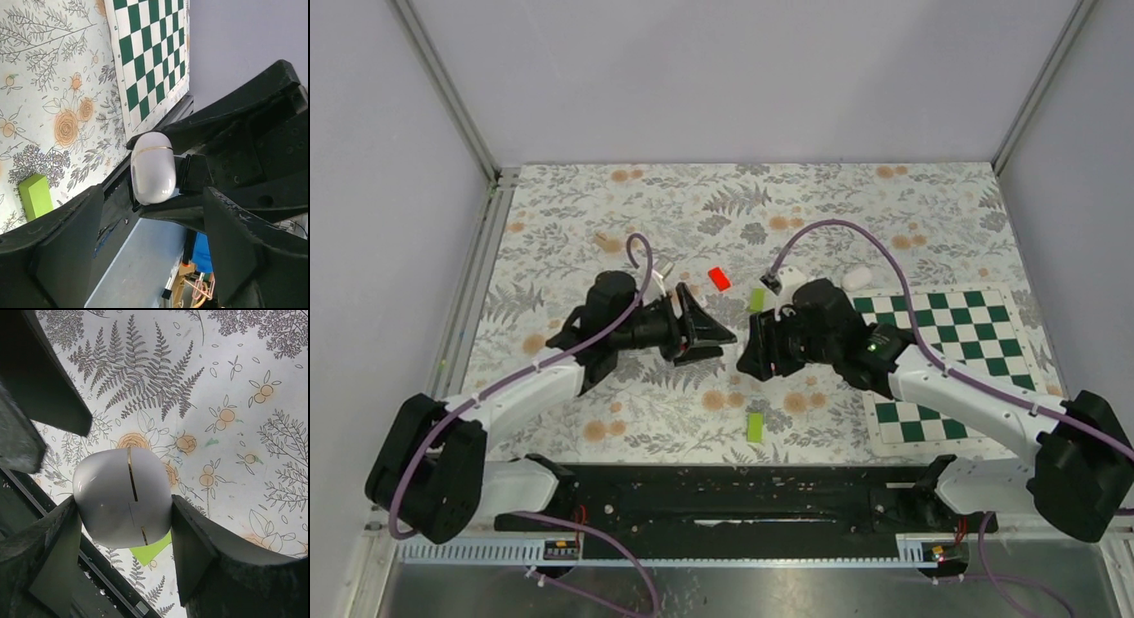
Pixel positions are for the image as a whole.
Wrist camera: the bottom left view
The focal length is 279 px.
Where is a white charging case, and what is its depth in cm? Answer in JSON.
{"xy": [123, 497], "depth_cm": 11.9}
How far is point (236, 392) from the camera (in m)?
0.241
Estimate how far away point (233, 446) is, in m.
0.244
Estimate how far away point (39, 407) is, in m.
0.153
